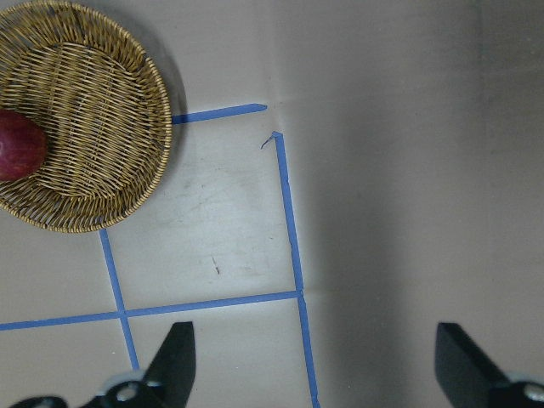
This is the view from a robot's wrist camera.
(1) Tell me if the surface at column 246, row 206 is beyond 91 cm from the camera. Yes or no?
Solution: no
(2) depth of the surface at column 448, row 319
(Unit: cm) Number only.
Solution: 50.0
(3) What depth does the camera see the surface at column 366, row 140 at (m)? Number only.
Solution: 0.461
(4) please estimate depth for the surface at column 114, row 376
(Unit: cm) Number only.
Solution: 53.7
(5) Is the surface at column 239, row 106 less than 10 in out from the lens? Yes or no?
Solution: no
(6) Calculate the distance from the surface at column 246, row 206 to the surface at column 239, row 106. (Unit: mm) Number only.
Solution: 120
